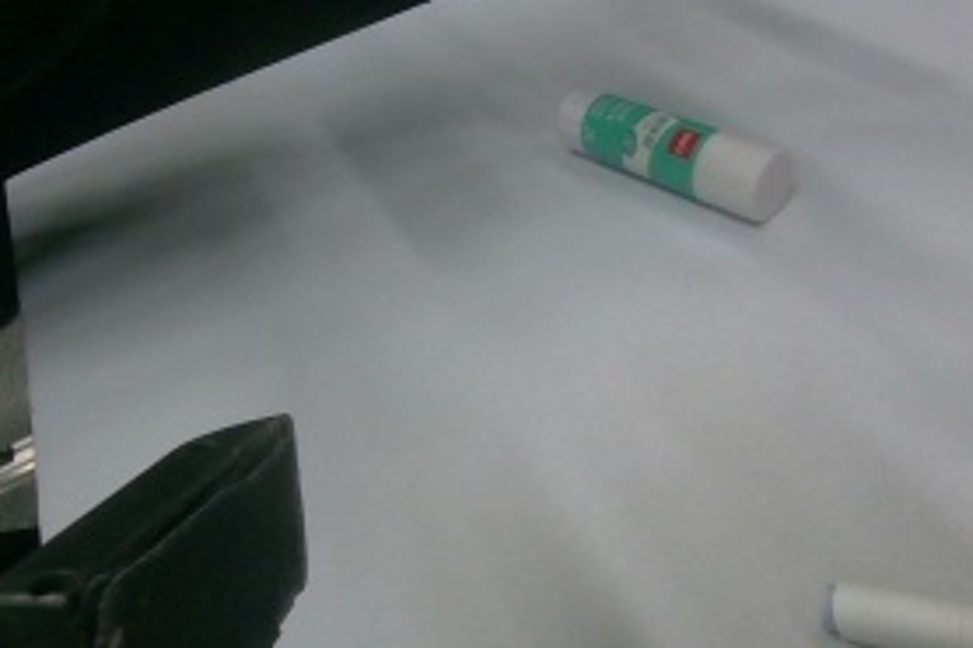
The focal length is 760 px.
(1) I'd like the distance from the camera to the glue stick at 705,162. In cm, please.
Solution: 26.3 centimeters.
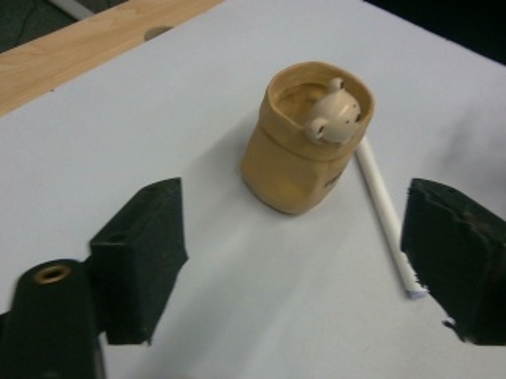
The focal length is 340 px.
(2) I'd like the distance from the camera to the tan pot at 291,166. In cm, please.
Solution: 21.8 centimeters.
